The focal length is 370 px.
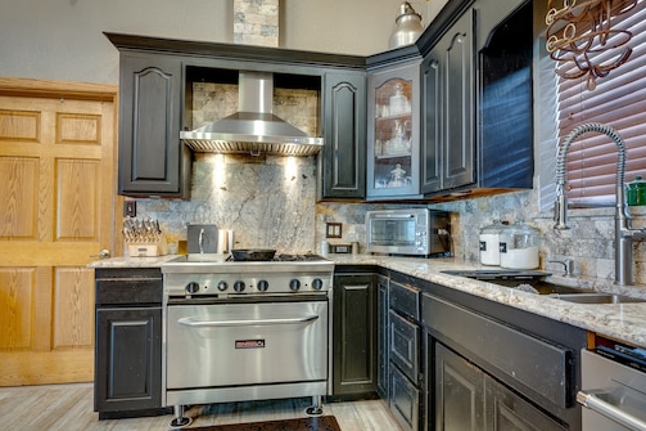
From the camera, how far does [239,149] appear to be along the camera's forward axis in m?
2.82

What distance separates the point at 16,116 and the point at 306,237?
232 centimetres

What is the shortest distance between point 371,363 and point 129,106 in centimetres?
234

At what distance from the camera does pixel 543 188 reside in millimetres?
1959

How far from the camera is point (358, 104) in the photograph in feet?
9.18

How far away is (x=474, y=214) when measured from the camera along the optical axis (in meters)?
2.55

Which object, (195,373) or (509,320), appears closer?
(509,320)

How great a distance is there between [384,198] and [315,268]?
2.54 feet

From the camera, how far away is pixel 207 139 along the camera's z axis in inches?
97.9

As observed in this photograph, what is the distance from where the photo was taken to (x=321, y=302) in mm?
2367

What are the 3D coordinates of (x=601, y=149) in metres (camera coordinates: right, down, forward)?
(1.32, -0.31, 1.73)

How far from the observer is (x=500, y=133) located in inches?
78.2

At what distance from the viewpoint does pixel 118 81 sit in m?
2.75

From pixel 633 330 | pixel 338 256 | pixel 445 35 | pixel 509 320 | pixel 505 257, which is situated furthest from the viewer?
pixel 338 256

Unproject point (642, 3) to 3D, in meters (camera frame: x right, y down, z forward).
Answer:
(1.32, -0.87, 1.51)

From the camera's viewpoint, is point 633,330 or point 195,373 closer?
point 633,330

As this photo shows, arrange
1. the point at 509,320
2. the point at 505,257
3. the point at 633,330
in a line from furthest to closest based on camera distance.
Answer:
the point at 505,257, the point at 509,320, the point at 633,330

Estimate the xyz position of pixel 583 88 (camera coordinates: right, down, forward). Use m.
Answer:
(1.28, -0.62, 1.80)

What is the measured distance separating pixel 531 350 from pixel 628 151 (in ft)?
3.66

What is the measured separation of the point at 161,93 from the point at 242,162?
2.40ft

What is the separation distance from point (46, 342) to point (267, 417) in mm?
1785

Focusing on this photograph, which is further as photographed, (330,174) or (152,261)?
(330,174)

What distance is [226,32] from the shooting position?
299 centimetres
